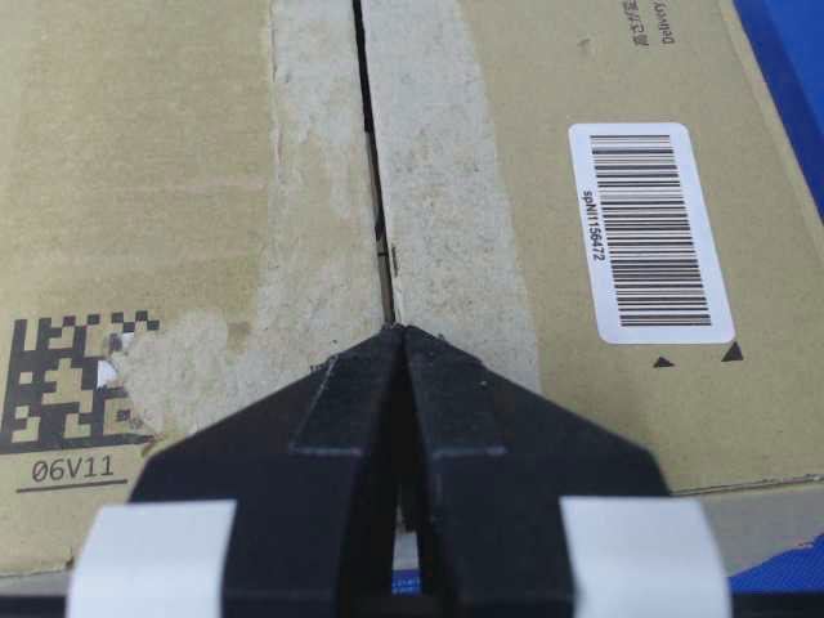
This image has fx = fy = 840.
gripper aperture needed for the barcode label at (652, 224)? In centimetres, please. I'd estimate 2.9 centimetres.
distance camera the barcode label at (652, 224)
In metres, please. Somewhere near 0.182 metres.
